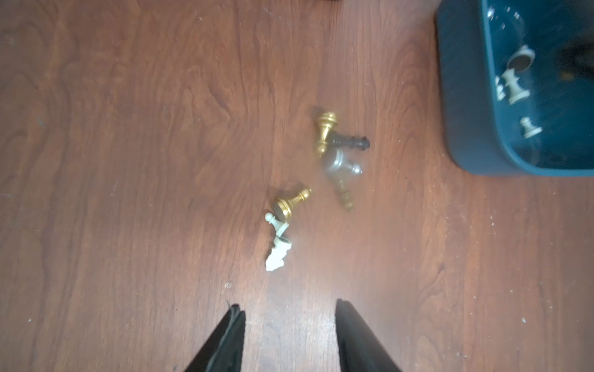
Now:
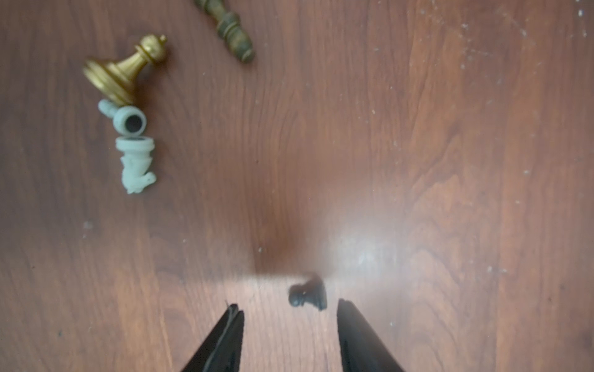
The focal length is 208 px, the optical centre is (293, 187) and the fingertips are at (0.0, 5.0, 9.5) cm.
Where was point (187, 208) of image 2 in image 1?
[295, 285]
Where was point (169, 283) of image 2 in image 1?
[269, 337]
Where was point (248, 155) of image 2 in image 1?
[338, 259]
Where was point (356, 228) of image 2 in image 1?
[389, 315]
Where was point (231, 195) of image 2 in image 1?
[323, 281]
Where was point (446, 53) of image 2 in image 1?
[439, 228]
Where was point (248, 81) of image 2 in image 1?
[345, 219]
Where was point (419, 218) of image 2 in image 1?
[422, 315]
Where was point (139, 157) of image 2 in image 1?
[281, 250]
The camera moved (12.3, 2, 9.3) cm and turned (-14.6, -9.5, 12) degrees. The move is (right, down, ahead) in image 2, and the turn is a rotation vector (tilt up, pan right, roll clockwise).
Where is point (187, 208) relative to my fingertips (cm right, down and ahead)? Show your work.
Match in image 1: (295, 285)
Lens distortion: small
Without the rotation = (295, 285) rotated by (14.6, 9.5, -12) degrees = (342, 222)
Disparity in x = 342 - 187 = 155 px
Pixels from centre = 342 - 293 = 49 px
Depth = (focal length * move right - pixels from centre * move ahead) / disparity = (208 * 12.3 - 49 * 9.3) / 155 = (2558.4 - 455.7) / 155 = 2102.7 / 155 = 13.6 cm
Right of the camera ≈ -7.0 cm
Down from the camera ≈ 1.2 cm
From the fingertips = (right, down, depth) - fingertips = (-7.0, 1.2, 13.6) - (0.0, 5.0, 9.5) = (-7.0, -3.8, 4.1) cm
Between the fingers? no
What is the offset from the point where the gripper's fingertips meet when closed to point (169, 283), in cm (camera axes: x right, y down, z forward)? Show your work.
Match in image 1: (269, 337)
Lens distortion: small
Without the rotation = (269, 337) rotated by (14.6, 9.5, -12) degrees = (327, 267)
Disparity in x = 327 - 169 = 158 px
Pixels from centre = 327 - 293 = 34 px
Depth = (focal length * move right - pixels from centre * move ahead) / disparity = (208 * 12.3 - 34 * 9.3) / 158 = (2558.4 - 316.2) / 158 = 2242.2 / 158 = 14.2 cm
Right of the camera ≈ -8.5 cm
Down from the camera ≈ 6.1 cm
From the fingertips = (right, down, depth) - fingertips = (-8.5, 6.1, 14.2) - (0.0, 5.0, 9.5) = (-8.5, 1.1, 4.7) cm
Between the fingers? no
